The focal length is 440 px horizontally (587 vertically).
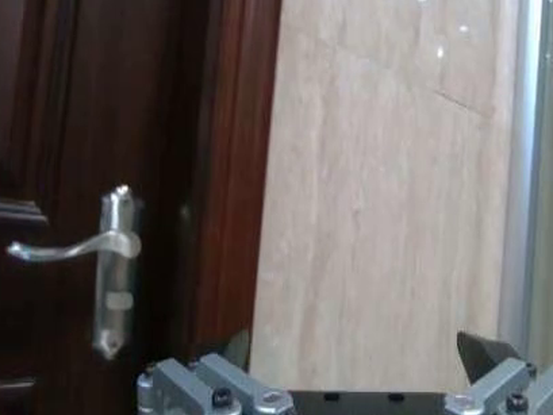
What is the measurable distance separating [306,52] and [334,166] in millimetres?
110

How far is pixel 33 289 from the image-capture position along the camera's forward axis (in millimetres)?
486

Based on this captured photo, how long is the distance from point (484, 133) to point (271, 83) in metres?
0.40

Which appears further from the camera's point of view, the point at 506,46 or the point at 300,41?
the point at 506,46

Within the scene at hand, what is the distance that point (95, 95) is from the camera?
510 mm

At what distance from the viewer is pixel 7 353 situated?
0.48m

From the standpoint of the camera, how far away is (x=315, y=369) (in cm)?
53.2

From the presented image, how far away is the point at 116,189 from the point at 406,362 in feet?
1.35

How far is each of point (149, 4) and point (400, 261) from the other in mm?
401

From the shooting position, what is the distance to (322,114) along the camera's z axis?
534 millimetres

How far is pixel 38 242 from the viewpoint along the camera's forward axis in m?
0.49

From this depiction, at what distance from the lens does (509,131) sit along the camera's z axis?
719 millimetres

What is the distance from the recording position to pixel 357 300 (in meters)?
0.56

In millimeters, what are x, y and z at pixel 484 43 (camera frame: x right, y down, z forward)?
(346, -204, 688)

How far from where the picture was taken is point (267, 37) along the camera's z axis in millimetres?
475

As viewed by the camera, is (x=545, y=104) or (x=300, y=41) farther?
(x=545, y=104)

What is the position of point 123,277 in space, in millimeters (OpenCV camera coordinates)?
(-164, 57, 505)

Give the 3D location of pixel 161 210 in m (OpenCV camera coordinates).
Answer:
(-0.129, 0.002, 0.526)

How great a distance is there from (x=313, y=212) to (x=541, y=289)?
0.44 meters

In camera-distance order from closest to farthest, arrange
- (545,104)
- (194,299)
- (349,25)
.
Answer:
(194,299) < (349,25) < (545,104)

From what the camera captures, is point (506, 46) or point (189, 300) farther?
point (506, 46)

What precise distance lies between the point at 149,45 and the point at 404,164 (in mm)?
346

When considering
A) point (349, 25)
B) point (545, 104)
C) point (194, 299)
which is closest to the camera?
point (194, 299)
